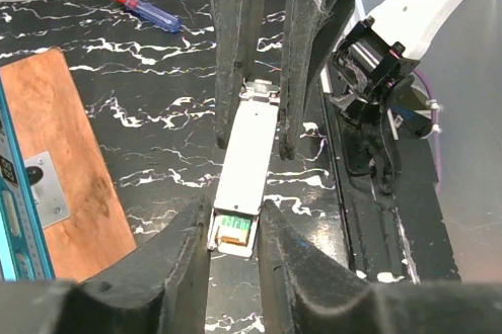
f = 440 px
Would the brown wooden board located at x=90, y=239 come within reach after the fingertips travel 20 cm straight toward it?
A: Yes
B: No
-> B
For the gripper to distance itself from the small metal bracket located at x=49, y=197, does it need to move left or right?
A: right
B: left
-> A
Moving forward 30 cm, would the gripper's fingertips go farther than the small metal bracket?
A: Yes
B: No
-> A
